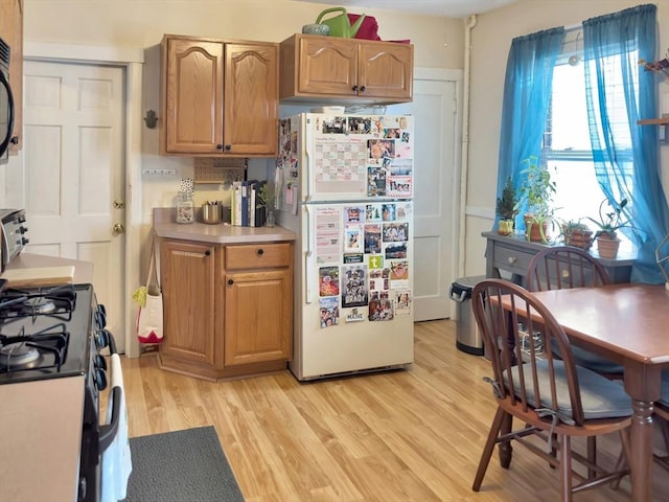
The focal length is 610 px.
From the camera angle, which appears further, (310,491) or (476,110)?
(476,110)

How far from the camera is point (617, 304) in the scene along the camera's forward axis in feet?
8.43

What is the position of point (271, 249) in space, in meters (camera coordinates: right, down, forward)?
(-0.38, -0.01, 3.68)

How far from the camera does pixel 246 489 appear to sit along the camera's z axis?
2.53 metres

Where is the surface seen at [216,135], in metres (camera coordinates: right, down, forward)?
(-0.73, -0.72, 3.81)

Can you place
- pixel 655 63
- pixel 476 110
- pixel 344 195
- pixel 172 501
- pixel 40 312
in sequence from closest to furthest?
pixel 40 312 < pixel 172 501 < pixel 655 63 < pixel 344 195 < pixel 476 110

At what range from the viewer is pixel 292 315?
3777mm

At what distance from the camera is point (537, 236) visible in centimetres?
374

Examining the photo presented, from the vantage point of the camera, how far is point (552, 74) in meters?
3.83

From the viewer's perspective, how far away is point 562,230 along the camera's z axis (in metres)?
3.60

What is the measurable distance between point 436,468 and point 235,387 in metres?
1.39

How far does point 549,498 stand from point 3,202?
11.2 ft

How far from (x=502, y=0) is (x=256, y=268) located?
248 centimetres

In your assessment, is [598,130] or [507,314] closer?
[507,314]

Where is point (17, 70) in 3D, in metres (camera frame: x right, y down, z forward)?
(-1.37, -0.78, 2.65)

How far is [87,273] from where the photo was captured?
106 inches

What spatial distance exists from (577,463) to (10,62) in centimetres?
296

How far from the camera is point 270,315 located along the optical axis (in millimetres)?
3725

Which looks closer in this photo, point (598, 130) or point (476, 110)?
point (598, 130)

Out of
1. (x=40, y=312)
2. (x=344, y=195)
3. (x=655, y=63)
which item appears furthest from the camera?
(x=344, y=195)

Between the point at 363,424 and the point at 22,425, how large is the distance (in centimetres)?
228

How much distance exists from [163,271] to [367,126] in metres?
1.53

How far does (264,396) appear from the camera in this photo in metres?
3.50
